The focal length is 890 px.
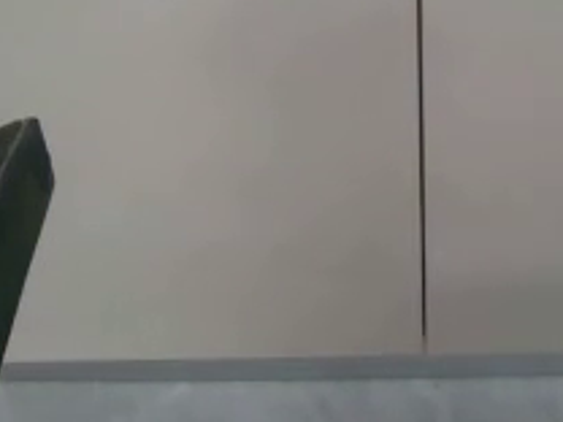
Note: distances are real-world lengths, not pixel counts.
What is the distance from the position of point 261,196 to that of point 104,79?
0.445 feet

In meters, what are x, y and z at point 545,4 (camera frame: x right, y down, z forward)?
(0.149, -0.117, 0.488)

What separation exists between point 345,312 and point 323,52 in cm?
25.3

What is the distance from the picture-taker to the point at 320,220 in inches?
24.72

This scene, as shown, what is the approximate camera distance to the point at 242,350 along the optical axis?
0.74 m

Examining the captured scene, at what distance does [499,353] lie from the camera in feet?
2.41

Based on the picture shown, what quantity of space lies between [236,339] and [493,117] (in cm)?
30.0

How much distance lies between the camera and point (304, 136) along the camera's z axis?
57.1 cm

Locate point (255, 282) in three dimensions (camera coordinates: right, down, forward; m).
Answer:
(-0.019, 0.053, 0.680)

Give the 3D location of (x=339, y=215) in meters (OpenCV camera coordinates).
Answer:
(0.041, 0.002, 0.622)

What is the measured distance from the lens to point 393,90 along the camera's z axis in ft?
1.76

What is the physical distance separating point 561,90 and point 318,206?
0.598 feet

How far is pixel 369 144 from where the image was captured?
1.874 feet

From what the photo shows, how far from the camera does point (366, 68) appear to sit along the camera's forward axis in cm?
52.7

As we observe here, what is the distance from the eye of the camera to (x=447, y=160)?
1.902 ft

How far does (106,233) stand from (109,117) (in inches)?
4.43

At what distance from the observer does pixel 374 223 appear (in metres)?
0.62

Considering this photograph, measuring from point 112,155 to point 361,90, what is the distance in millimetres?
174
